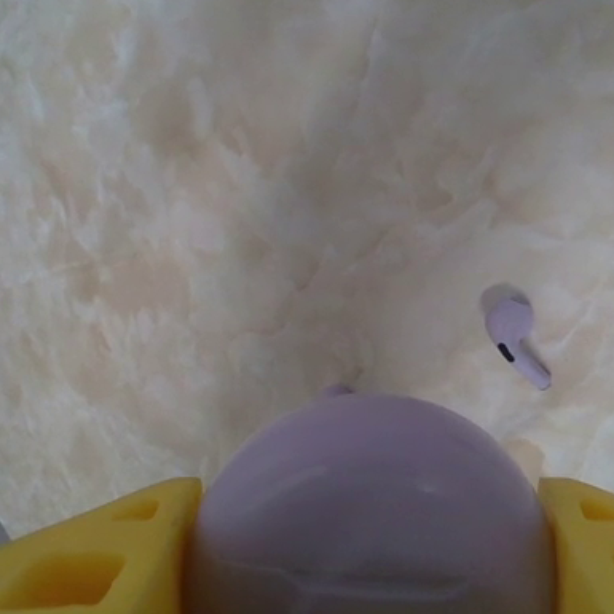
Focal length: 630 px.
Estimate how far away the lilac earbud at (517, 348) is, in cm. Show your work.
Physical size ≈ 2.7 cm
Endpoints: (504, 299), (525, 377)
Size in pixels = √((525 − 504)² + (377 − 299)²) = 81 px
Distance from the camera = focal length × physical size / size in pixels = 630 × 2.7 / 81 = 21.0 cm
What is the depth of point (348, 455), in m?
0.071
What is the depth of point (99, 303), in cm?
37.2
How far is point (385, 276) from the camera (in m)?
0.245
